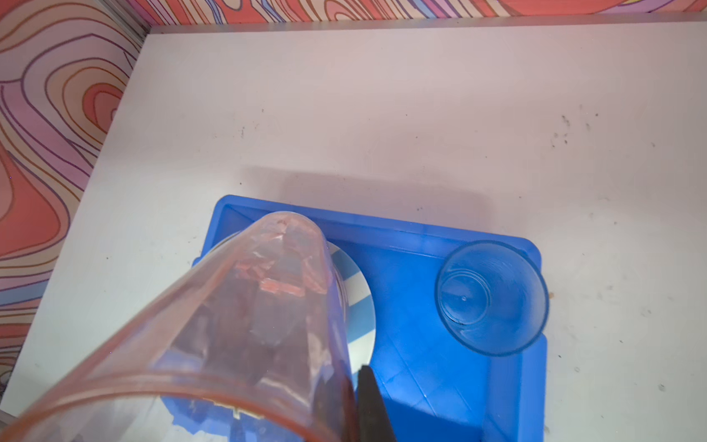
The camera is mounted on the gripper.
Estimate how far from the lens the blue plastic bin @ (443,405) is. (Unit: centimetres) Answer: ~32.8 centimetres.
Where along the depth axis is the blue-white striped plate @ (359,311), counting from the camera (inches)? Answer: ~13.1 inches.
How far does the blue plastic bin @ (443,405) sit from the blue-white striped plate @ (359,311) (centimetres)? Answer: ~14.3 centimetres.
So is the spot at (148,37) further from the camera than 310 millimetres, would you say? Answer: Yes.
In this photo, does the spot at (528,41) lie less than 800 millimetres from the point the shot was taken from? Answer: Yes.
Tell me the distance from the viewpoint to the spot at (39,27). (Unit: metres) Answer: ~0.495 metres.
